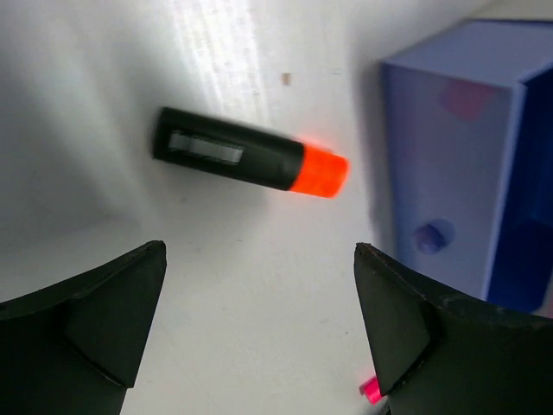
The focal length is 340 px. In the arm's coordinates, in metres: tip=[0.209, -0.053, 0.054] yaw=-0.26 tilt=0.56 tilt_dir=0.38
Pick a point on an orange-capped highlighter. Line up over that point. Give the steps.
Orange-capped highlighter: pixel (213, 146)
Where the gripper would land: (221, 200)
Error right in the image ~ -0.004 m
Error up in the image ~ 0.036 m
Image right, in the arm's axes = (cos(yaw), sin(yaw)) = (cos(-0.26), sin(-0.26)) = (0.966, -0.257)
Image up, in the arm's axes = (-sin(yaw), cos(yaw)) = (0.257, 0.966)
Move = error right * image right + error up * image up = -0.004 * (0.966, -0.257) + 0.036 * (0.257, 0.966) = (0.005, 0.036) m
New position = tip + move = (0.209, -0.053) + (0.005, 0.036) = (0.214, -0.017) m
Distance to move = sqrt(0.005**2 + 0.036**2) = 0.036 m
Lined up before the move (within 0.02 m)? 0.036 >= 0.02, so no
